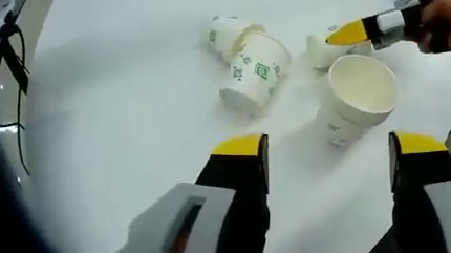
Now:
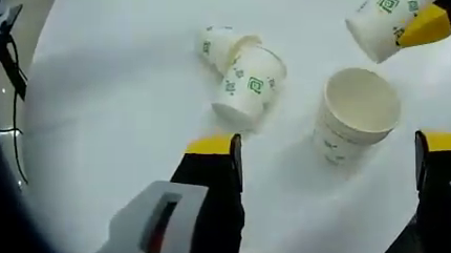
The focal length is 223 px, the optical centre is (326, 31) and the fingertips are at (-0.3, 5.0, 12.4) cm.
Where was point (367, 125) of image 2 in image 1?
[369, 106]
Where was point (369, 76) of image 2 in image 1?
[370, 62]
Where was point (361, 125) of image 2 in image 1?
[364, 106]
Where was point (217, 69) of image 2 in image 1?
[224, 57]
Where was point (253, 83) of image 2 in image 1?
[259, 69]
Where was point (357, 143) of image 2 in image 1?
[359, 124]
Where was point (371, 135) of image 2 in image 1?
[373, 117]
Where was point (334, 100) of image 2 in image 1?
[337, 84]
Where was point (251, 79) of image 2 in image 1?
[257, 65]
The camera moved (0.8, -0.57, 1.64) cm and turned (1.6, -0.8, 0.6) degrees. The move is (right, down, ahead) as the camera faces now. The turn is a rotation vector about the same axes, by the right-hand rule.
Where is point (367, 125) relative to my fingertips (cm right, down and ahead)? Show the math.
Match in image 1: (369, 106)
Lens distortion: too large to triangulate
Depth by eye ≈ 16.6 cm
Right of the camera ≈ 3.3 cm
Down from the camera ≈ 7.5 cm
From the fingertips = (right, down, depth) − fingertips = (3.3, 7.5, 16.6) − (-0.3, 5.0, 12.4) = (3.6, 2.5, 4.2) cm
If I closed now, would that point be between the fingertips? no
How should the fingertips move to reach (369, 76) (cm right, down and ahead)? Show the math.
Match in image 1: (370, 62)
Lens distortion: small
Corrected for the turn = (370, 62) rotated by (-1.6, 0.8, -0.6) degrees = (374, 68)
Parallax in y = 68 − 76 = -8 px, too small to triangulate
Depth by eye ≈ 20.4 cm
Right of the camera ≈ 4.1 cm
Down from the camera ≈ 4.2 cm
From the fingertips = (right, down, depth) − fingertips = (4.1, 4.2, 20.4) − (-0.3, 5.0, 12.4) = (4.4, -0.8, 8.0) cm
If I closed now, would that point be between the fingertips? no
